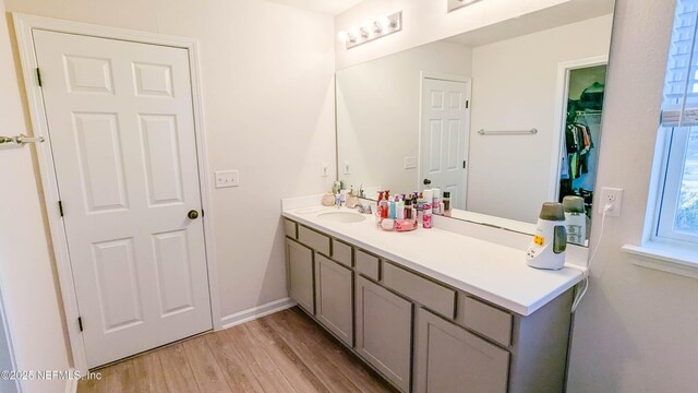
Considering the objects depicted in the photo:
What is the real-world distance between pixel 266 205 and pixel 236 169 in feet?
1.20

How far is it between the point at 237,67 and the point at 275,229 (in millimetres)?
1235

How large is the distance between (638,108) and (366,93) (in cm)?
172

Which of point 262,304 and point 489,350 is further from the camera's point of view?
point 262,304

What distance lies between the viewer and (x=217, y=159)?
91.3 inches

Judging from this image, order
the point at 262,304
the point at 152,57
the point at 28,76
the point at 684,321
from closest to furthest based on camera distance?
1. the point at 684,321
2. the point at 28,76
3. the point at 152,57
4. the point at 262,304

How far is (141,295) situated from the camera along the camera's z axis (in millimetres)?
2156

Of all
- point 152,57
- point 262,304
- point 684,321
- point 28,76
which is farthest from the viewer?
point 262,304

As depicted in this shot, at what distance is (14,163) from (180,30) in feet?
3.86

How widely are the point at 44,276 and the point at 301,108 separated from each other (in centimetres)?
188

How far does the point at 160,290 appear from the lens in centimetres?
222

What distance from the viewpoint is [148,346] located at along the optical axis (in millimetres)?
2225

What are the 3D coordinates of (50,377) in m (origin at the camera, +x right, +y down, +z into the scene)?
(-1.41, 0.85, 1.57)

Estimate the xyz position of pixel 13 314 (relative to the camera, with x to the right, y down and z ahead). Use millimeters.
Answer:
(-1215, 429, 1203)

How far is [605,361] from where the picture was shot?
142cm

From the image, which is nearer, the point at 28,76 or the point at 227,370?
the point at 28,76

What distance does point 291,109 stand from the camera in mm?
2602

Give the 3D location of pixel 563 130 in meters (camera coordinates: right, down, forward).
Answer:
(0.98, -0.30, 1.52)

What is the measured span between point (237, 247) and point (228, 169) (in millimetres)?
586

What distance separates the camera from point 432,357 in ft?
4.98

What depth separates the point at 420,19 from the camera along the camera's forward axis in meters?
2.07

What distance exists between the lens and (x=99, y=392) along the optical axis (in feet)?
6.17

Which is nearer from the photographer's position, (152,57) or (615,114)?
(615,114)
